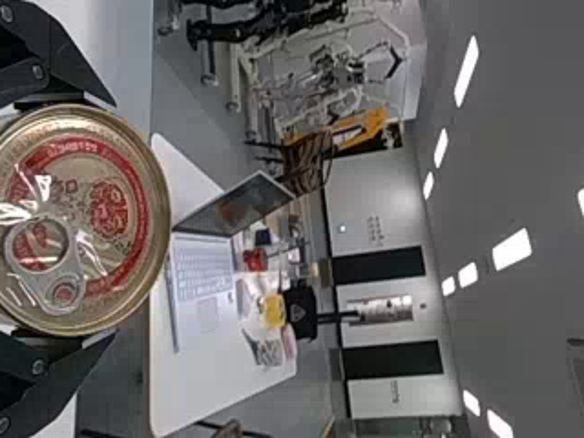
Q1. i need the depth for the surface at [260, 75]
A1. About 4.64 m

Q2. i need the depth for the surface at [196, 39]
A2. About 2.96 m

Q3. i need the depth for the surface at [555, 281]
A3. About 3.54 m

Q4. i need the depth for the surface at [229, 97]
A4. About 3.76 m

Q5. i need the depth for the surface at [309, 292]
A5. About 1.76 m

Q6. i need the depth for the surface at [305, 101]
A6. About 5.00 m

